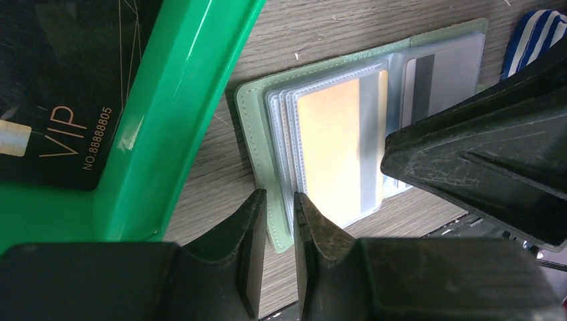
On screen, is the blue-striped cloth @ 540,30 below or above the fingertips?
Above
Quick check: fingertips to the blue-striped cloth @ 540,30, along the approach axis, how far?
About 93 millimeters
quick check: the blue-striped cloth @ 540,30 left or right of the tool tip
Right
